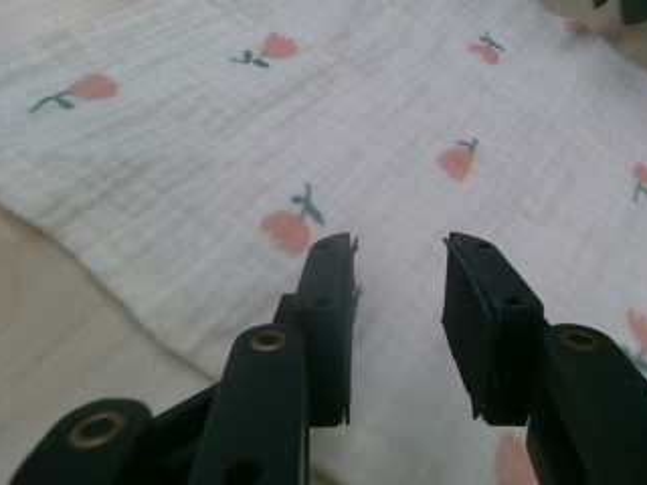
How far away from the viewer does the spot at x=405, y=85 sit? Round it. Roughly 8 inches from the viewpoint.
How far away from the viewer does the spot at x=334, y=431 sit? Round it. Roughly 5 inches from the viewpoint.
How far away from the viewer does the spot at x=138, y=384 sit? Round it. Roughly 5 inches from the viewpoint.
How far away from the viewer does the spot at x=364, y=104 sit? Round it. Roughly 8 inches from the viewpoint.
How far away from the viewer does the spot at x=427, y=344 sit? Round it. Roughly 6 inches from the viewpoint.
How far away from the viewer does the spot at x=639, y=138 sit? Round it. Roughly 8 inches from the viewpoint.
